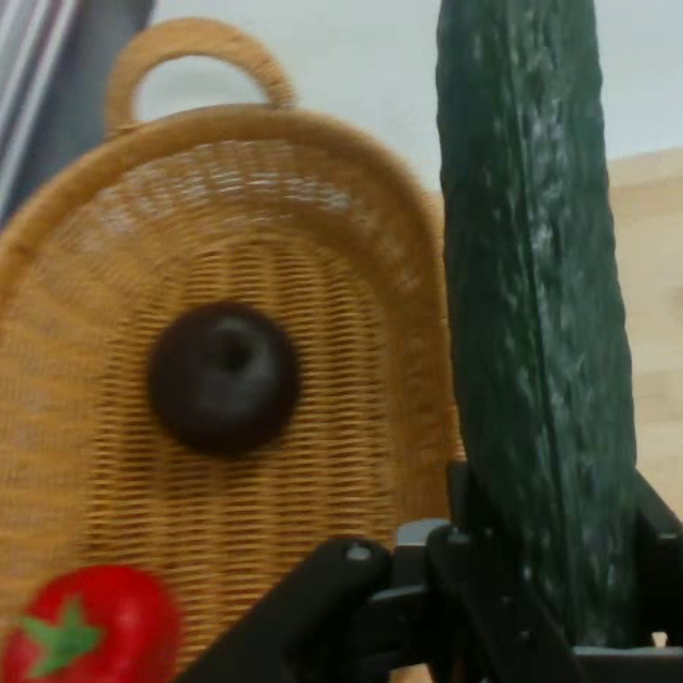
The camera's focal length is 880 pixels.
[INFO] object width the dark fruit near (224, 376) (cm): 7.3
[INFO] depth of the dark fruit near (224, 376) (cm): 43.5
[INFO] the cucumber near (541, 359) vs the basket near (272, 208) nearer: cucumber
